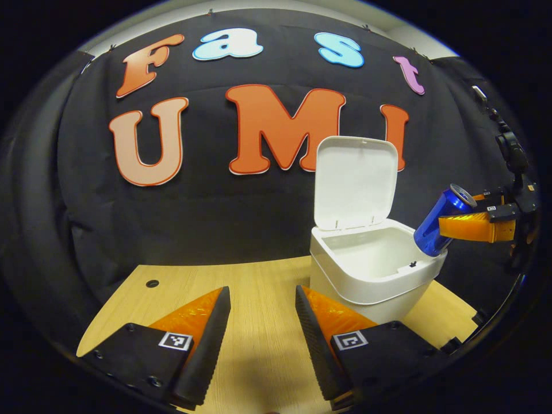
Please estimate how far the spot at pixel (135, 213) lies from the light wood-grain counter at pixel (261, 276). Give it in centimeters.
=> 51.0
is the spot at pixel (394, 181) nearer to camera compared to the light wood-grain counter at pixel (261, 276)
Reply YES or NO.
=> YES
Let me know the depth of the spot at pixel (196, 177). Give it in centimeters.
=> 51.7
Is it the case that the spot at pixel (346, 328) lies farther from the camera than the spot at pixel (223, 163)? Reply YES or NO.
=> NO
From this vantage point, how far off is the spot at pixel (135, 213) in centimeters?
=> 50.3
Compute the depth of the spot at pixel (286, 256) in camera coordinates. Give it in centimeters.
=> 69.5
